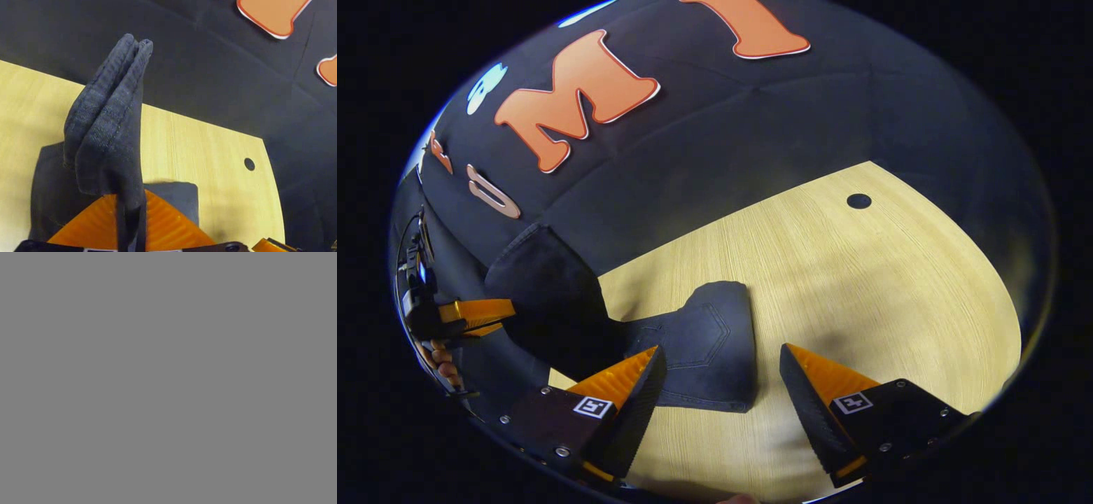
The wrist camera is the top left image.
<question>how far away is the point at column 160, row 71 from the camera in this shot</question>
<answer>508 mm</answer>
<question>Is the point at column 179, row 162 farther from the camera than the point at column 37, row 187, or is it the other way around?</question>
<answer>the point at column 179, row 162</answer>
<question>What's the depth of the point at column 287, row 26 in this frame?</question>
<answer>370 mm</answer>
<question>The point at column 60, row 4 vs the point at column 281, row 145: is the first one nearer the camera? Reply YES or NO.</question>
<answer>YES</answer>
<question>Estimate the distance that separates the point at column 287, row 26 and the point at column 37, row 187.</question>
<answer>638 mm</answer>
<question>Work out how far the point at column 104, row 235 is from the camera's viewpoint.</question>
<answer>86 mm</answer>
<question>How distant is the point at column 160, row 71 from the point at column 60, row 4?</question>
<answer>299 mm</answer>
